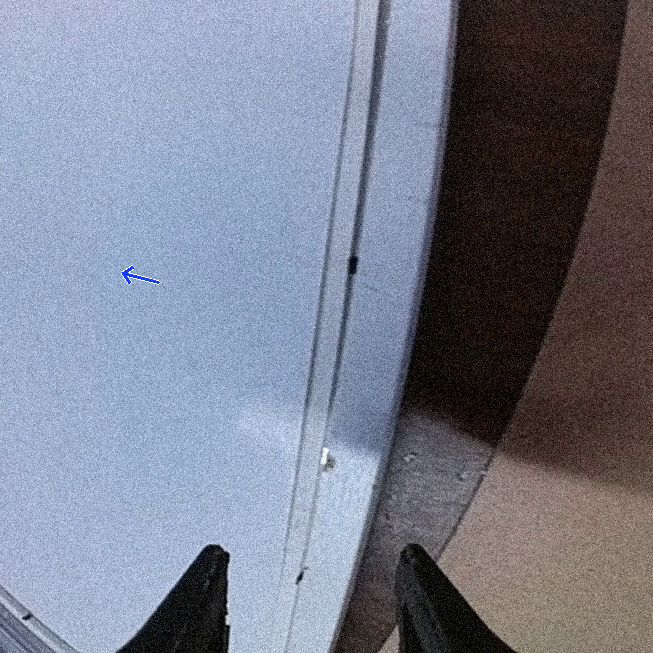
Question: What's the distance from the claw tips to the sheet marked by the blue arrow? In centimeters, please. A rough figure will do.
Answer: 12 centimetres in a straight line.

